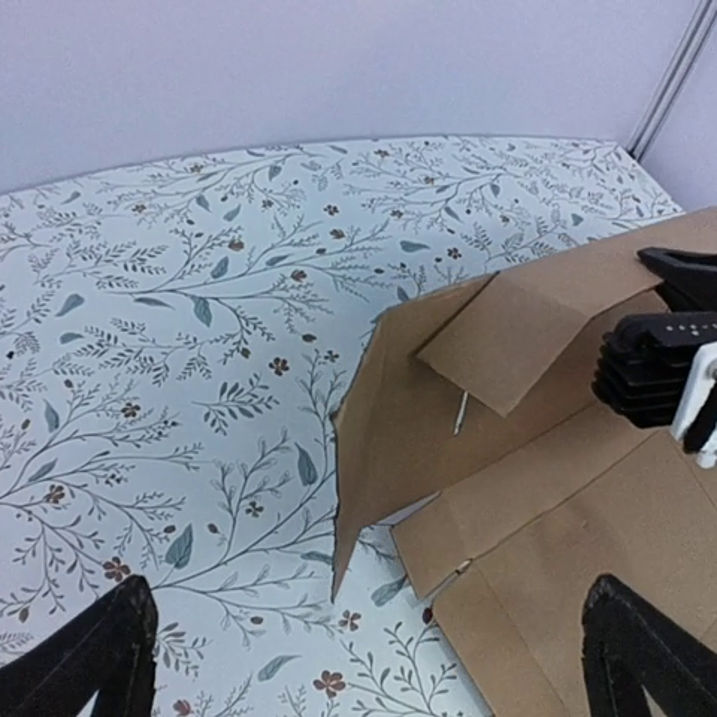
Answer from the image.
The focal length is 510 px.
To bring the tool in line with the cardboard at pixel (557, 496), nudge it right.
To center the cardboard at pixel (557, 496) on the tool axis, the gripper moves 6.0 in right and 7.2 in down.
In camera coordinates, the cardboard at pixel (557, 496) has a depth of 15.2 in.
